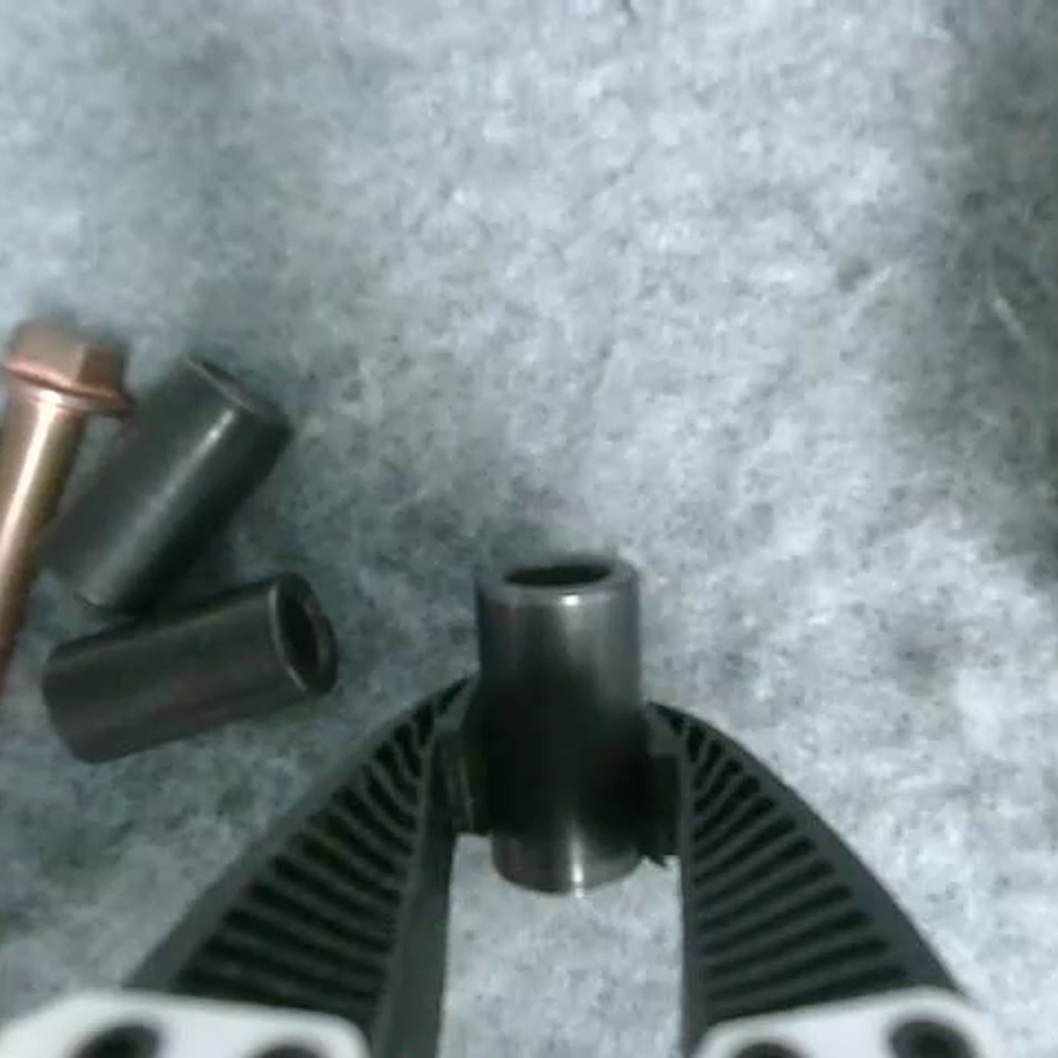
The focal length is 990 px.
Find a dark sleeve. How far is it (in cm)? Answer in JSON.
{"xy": [556, 651], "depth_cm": 10.8}
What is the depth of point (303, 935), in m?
0.083
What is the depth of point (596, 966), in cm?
13.2
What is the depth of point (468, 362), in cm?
14.3
